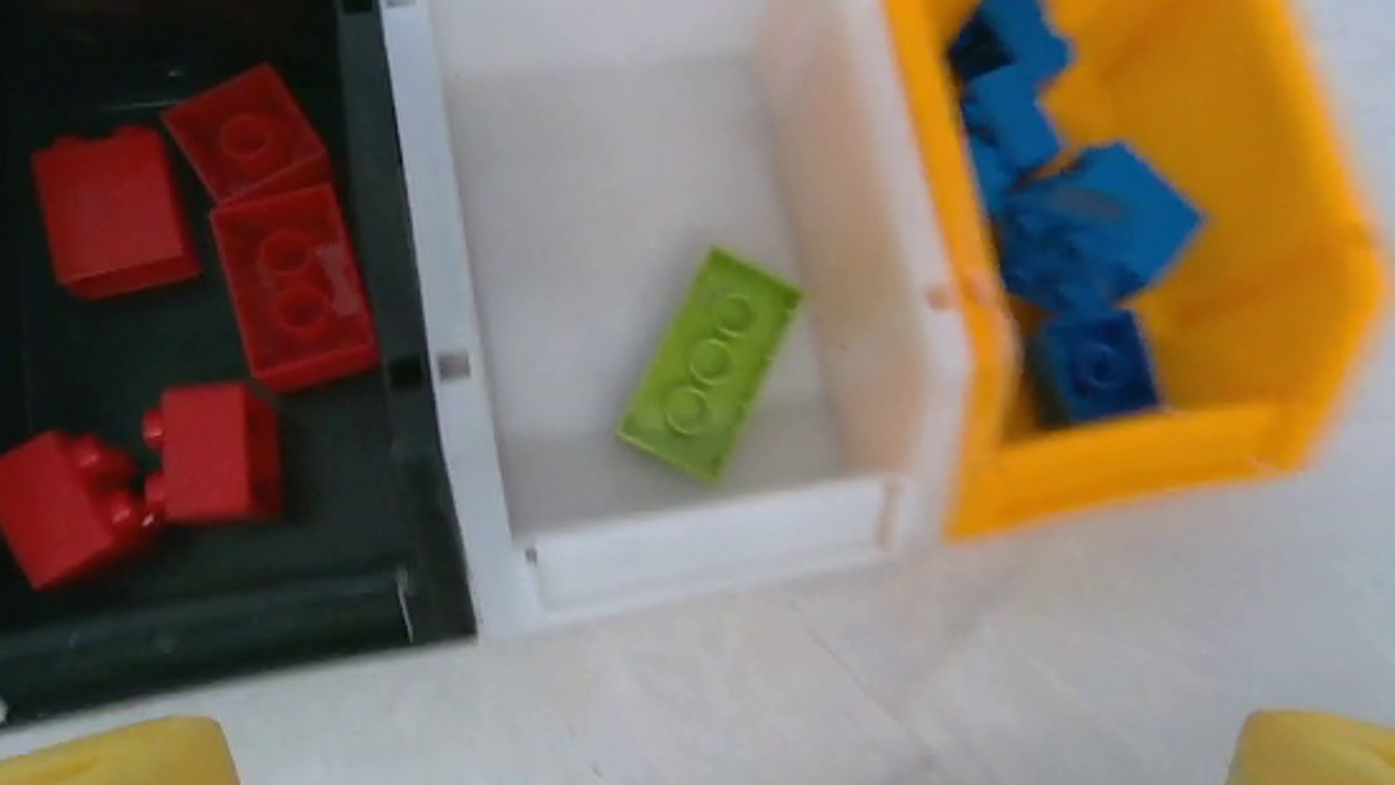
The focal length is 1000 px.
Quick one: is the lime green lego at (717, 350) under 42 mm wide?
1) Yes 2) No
1
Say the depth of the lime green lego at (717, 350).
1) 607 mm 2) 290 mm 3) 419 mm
2
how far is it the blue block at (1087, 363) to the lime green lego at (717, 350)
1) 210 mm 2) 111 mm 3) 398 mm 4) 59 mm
2
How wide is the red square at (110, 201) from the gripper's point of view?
33 mm
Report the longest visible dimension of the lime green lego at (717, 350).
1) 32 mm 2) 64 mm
2
